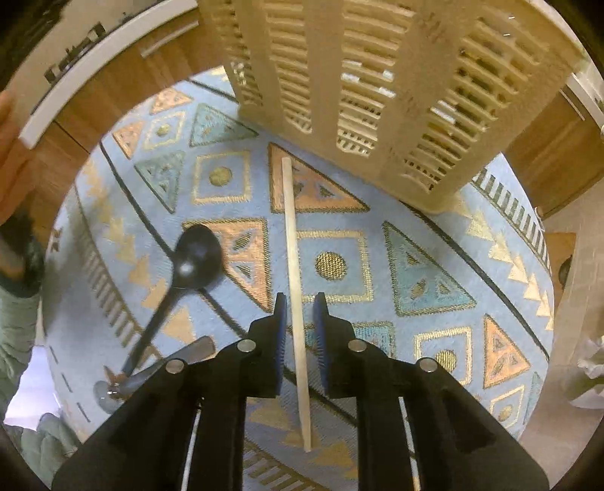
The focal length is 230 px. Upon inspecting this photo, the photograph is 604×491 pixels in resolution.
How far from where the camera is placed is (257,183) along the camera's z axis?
0.511ft

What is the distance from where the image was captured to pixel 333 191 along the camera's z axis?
0.493 ft

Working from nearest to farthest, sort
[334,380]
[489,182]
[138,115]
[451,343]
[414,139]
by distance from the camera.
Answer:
1. [334,380]
2. [414,139]
3. [451,343]
4. [489,182]
5. [138,115]

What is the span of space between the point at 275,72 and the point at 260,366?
0.471 ft

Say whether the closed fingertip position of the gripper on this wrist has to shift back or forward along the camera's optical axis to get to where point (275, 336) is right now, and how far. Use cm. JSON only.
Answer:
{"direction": "back", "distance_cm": 4.5}

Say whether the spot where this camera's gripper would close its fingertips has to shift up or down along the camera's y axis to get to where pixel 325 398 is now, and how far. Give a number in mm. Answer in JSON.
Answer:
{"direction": "down", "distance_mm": 55}

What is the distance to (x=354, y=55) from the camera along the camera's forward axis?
0.07 m

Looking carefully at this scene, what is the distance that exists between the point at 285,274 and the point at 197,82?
0.24m

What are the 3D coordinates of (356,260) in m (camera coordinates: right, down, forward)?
(0.033, 0.009, 0.138)

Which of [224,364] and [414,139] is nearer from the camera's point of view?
[224,364]

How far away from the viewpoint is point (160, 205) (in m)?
0.16

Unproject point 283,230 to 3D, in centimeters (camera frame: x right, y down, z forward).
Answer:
(-1.1, -1.0, 14.6)

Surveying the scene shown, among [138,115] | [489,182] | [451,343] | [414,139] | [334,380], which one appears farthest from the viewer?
[138,115]

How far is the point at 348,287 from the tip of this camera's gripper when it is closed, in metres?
0.03

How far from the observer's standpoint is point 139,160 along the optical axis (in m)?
0.17

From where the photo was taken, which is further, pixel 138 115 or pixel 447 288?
pixel 138 115

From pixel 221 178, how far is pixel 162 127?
0.370 feet

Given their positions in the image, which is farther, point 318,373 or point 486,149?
point 318,373

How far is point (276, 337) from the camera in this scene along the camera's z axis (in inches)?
3.28

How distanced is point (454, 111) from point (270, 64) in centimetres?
9.8

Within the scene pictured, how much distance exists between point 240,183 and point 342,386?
14.1cm

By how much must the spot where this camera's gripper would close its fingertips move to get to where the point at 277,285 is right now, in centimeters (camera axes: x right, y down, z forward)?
(-1.5, -1.3, 0.9)

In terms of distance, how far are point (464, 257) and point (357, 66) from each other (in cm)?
13.5

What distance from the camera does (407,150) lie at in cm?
10.7

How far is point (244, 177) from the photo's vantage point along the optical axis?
158mm

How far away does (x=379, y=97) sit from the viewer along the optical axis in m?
0.09

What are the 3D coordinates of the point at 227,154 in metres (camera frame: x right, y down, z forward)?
(-0.058, -0.071, 0.165)
